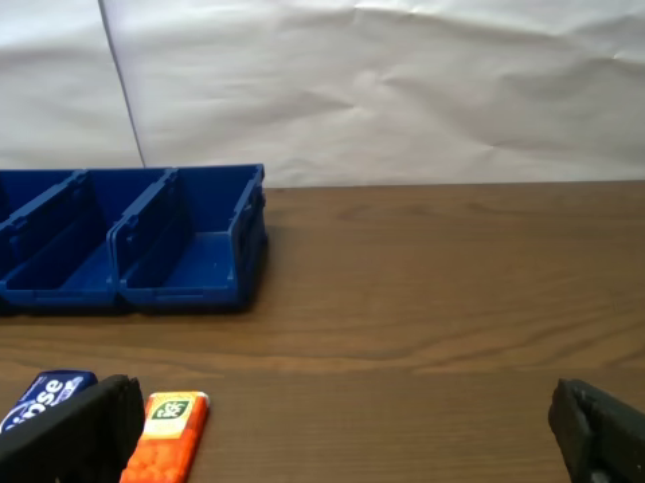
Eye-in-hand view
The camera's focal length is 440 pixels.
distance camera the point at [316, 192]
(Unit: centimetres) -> 61.4 cm
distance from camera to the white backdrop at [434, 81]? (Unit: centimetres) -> 49.2 cm
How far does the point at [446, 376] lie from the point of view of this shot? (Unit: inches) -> 12.3 in
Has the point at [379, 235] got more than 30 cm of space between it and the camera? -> yep
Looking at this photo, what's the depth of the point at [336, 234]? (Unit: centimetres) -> 50.7 cm
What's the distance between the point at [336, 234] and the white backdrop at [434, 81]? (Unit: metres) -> 0.206 m
